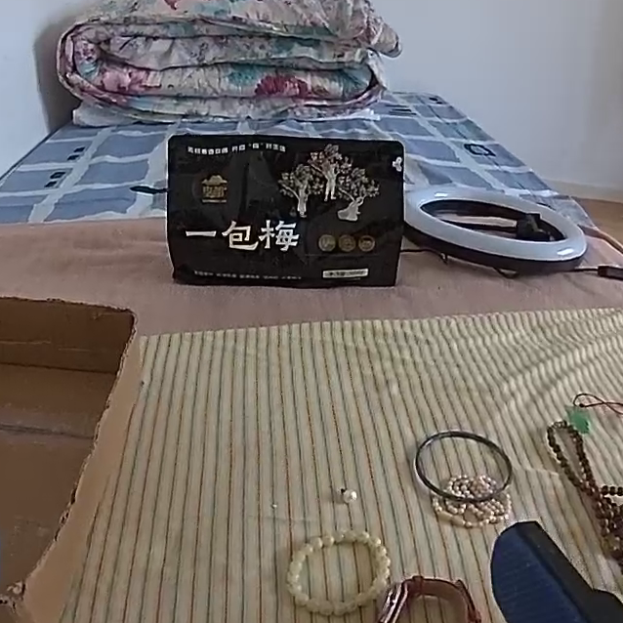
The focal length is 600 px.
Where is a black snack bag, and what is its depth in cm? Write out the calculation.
Pixel: (258, 209)
Opposite edges: (167, 207), (402, 214)
Size in pixels = √((402 - 167)² + (214 - 207)²) = 235 px
True size ≈ 23.6 cm
Depth = focal length × true size / size in pixels = 600 × 23.6 / 235 = 60.3 cm
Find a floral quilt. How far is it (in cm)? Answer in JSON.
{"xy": [220, 46], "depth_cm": 118.6}
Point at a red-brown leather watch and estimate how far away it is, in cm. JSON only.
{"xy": [420, 588], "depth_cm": 30.5}
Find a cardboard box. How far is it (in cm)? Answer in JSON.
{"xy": [2, 416], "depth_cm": 43.4}
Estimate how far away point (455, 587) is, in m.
0.300
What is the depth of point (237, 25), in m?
1.133
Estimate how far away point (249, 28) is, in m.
1.142
